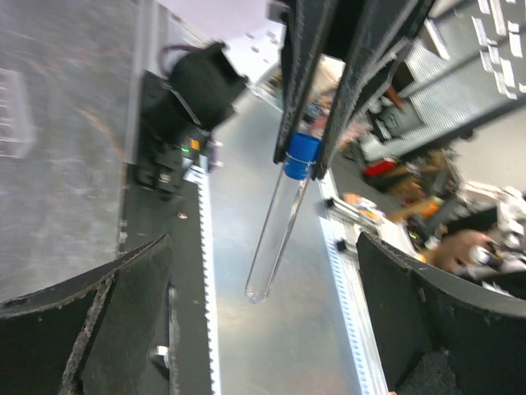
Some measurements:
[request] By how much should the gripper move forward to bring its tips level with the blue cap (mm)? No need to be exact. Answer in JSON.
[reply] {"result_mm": 14}
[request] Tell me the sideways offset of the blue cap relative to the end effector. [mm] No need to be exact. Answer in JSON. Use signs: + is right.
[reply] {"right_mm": 15}
